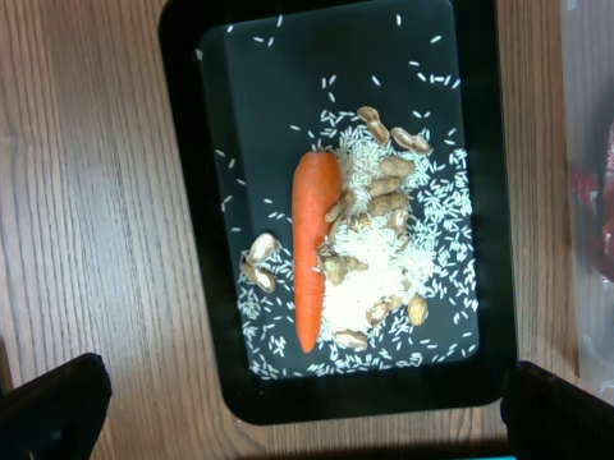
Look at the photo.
is it lined up with the carrot within 2 cm or not
Nope.
I need the distance between the fingertips and the black tray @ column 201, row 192. Answer in cm.
20.9
